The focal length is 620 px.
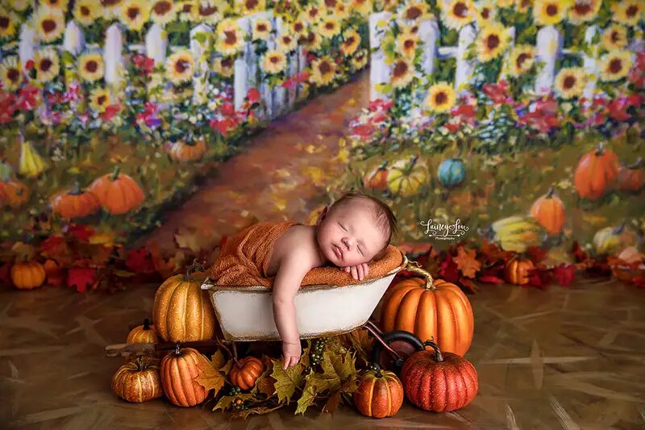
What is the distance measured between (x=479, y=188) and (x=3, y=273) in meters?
2.72

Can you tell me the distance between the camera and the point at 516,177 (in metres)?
3.61

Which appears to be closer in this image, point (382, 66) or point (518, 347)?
point (518, 347)

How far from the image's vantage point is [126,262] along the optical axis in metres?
3.47

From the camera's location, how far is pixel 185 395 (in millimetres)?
2025

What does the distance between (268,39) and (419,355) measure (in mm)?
2141

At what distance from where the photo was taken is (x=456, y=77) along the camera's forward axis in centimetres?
352

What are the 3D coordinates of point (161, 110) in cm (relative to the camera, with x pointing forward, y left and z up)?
(353, 92, 60)

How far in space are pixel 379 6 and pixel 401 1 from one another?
0.42ft

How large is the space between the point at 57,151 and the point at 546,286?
2873 mm

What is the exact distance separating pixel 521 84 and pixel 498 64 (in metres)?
0.18

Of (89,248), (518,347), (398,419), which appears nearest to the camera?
(398,419)

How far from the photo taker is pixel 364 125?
3580 mm

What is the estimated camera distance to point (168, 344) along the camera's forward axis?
213 cm

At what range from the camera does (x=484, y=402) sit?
2.11 metres

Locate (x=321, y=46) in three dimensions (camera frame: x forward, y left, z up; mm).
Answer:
(3512, 7, 961)

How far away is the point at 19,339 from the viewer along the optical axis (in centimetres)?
263

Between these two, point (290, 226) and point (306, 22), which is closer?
point (290, 226)

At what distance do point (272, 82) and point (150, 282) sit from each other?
1325 millimetres

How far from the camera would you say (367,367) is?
6.93 ft

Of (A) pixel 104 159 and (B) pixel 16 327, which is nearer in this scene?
(B) pixel 16 327

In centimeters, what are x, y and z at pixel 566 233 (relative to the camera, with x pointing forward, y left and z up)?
(366, -145, -11)

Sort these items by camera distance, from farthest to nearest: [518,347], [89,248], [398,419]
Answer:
[89,248] > [518,347] > [398,419]
